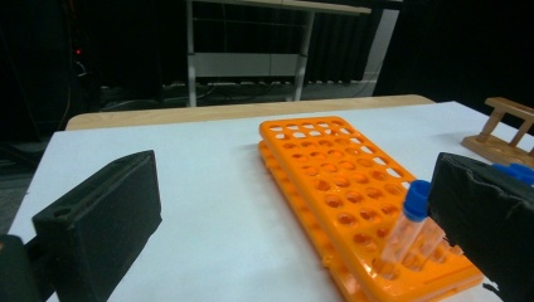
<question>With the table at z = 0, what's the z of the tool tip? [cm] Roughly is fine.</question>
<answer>14cm.</answer>
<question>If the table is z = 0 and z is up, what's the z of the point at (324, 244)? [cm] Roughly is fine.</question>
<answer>2cm.</answer>
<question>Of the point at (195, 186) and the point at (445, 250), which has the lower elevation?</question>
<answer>The point at (195, 186).</answer>
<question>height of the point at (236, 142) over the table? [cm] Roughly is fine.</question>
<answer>0cm.</answer>
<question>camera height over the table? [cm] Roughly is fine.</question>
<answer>20cm.</answer>
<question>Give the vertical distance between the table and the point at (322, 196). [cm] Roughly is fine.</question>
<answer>5cm.</answer>
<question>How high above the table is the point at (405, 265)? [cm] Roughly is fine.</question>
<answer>5cm.</answer>
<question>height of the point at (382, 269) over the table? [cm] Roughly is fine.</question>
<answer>5cm.</answer>
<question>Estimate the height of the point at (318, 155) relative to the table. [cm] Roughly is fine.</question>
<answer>4cm.</answer>
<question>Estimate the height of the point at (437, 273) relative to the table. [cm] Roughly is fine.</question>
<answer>5cm.</answer>
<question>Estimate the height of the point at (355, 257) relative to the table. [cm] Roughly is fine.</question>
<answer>5cm.</answer>
